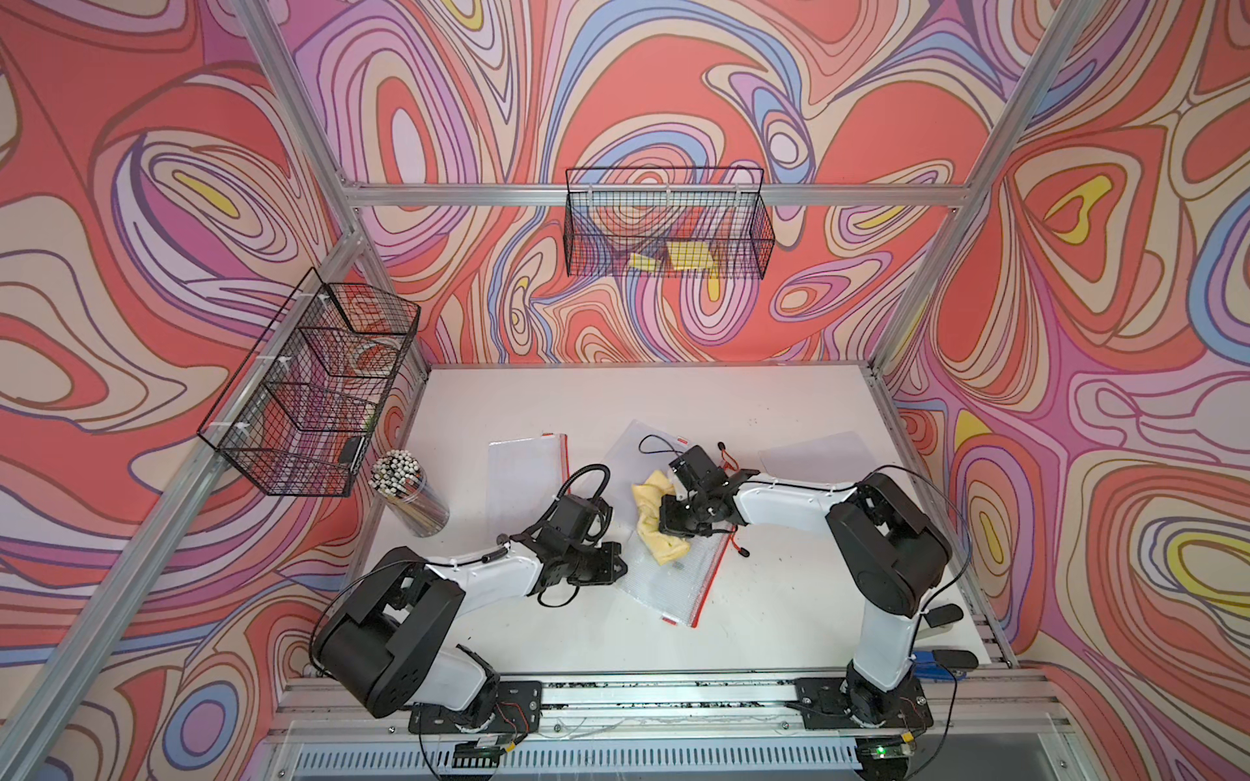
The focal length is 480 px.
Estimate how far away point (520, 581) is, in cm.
61.2
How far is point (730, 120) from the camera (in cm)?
84.3
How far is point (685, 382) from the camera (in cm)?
126.3
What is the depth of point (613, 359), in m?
1.264
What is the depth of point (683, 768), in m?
0.711
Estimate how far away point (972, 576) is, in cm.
93.3
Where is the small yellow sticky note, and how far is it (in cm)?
(642, 261), 83.9 cm
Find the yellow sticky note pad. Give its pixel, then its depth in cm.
(685, 254), 91.5 cm
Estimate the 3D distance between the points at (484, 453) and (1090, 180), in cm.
114.2
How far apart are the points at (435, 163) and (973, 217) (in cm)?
103.4
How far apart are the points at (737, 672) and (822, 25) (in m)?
1.053
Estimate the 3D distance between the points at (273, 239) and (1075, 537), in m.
1.312
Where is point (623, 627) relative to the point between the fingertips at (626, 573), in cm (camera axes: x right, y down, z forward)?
-0.5, 8.1, -4.0
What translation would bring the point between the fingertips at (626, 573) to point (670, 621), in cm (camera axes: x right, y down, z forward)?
7.8, 7.1, -4.3
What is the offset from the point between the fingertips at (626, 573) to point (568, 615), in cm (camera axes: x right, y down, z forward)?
-10.3, 6.4, -3.1
